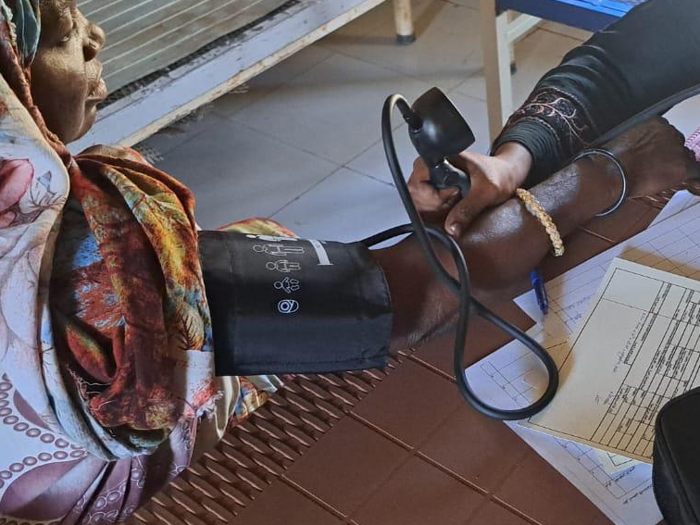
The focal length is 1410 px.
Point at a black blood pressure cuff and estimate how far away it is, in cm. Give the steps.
Location: (293, 306)
Edges: (205, 284), (388, 326)
Size in pixels = √((388 − 205)² + (326 − 284)²) = 188 px
True size ≈ 14.0 cm
Depth = focal length × true size / size in pixels = 1410 × 14.0 / 188 = 105.0 cm
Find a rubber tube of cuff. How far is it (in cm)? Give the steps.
Location: (455, 286)
Edges: (383, 102), (526, 419)
Size in pixels = √((526 − 383)² + (419 − 102)²) = 348 px
True size ≈ 25.5 cm
Depth = focal length × true size / size in pixels = 1410 × 25.5 / 348 = 103.3 cm
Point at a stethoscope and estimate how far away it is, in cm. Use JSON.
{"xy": [457, 135], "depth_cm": 109.0}
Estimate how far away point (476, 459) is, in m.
0.923
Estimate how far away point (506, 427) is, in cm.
94.5
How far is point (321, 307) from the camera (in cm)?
103.3
